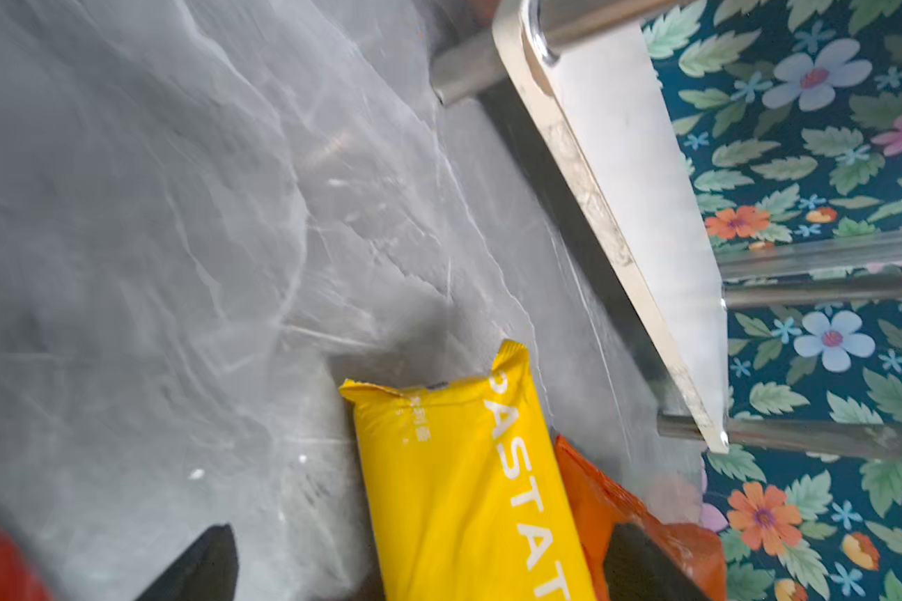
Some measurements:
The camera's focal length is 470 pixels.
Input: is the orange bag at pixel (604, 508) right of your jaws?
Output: yes
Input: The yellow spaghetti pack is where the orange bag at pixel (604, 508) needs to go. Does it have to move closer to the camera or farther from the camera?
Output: closer
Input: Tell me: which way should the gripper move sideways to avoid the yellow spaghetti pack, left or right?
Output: left
